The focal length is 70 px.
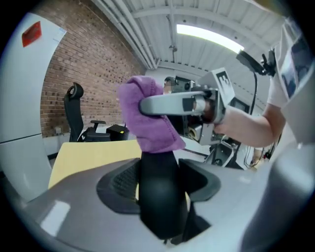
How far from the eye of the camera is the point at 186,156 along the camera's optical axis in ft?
6.93

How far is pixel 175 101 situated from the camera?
0.10 meters

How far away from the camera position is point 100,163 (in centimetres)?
28.4

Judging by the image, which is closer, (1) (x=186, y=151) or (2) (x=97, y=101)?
(2) (x=97, y=101)

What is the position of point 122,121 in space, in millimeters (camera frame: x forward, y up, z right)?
(2208, 49, -1141)

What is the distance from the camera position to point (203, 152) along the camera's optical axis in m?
2.32

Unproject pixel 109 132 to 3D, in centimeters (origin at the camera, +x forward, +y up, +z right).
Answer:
(124.7, -17.6, -92.3)

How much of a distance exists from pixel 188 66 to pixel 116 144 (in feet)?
9.42

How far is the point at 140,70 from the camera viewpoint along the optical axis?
2126 millimetres

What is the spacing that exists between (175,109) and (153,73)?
9.623ft

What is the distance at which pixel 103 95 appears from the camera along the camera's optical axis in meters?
1.26

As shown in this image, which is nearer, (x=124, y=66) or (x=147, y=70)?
(x=124, y=66)

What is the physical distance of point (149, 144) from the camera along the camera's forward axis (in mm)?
116

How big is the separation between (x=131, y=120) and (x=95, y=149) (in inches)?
18.11

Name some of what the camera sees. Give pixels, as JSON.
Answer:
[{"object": "lit ceiling lamp", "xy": [209, 37]}, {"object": "black telephone handset", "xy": [160, 196]}]

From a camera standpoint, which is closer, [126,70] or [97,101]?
[97,101]

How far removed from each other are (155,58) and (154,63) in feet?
1.49

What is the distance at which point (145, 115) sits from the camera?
108mm
